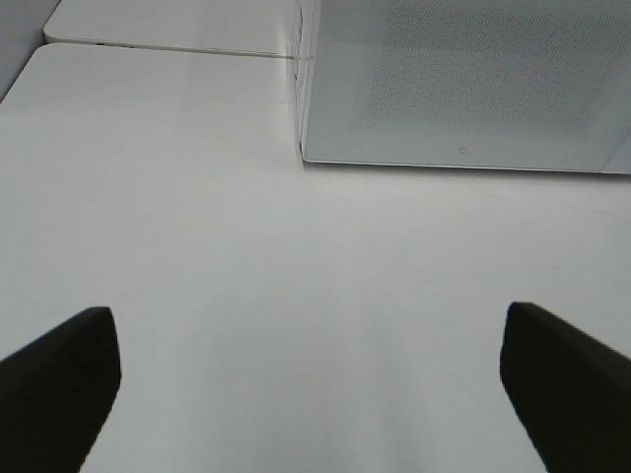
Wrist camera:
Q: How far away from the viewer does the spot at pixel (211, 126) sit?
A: 589 millimetres
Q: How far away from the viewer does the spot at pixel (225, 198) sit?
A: 510 millimetres
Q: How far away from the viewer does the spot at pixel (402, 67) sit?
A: 453 millimetres
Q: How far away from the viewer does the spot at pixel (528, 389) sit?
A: 110 millimetres
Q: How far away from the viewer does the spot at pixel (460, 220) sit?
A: 513 millimetres
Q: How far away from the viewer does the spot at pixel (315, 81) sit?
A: 460 millimetres
